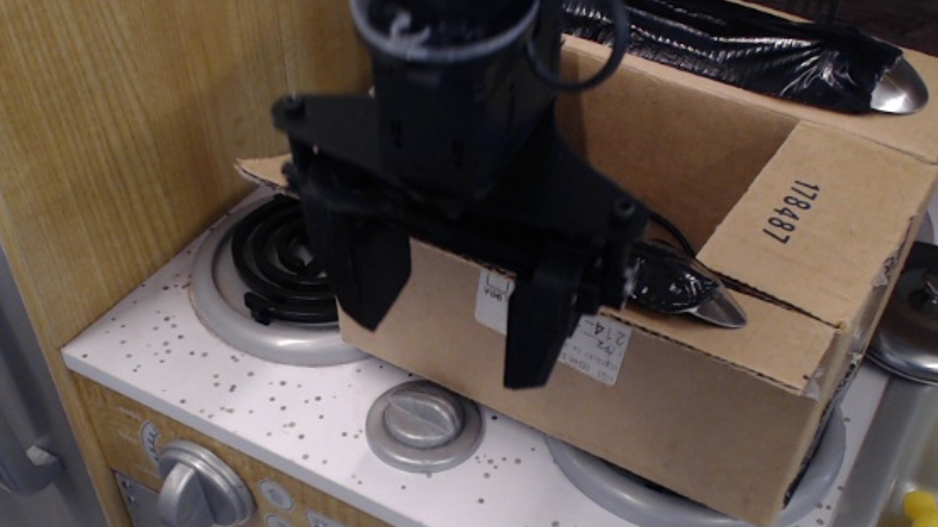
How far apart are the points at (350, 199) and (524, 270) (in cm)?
5.2
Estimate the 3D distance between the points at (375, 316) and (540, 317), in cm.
6.5
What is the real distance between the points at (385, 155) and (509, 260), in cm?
4.2
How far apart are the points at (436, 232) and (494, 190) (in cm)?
2.8
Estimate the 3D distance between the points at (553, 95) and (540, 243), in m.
0.038
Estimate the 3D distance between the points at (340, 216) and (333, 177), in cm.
1.1
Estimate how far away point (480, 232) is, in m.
0.263
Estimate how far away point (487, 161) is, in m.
0.235
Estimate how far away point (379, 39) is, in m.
0.209
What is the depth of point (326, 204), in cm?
26.8
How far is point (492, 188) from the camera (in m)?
0.245
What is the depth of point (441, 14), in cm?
20.3
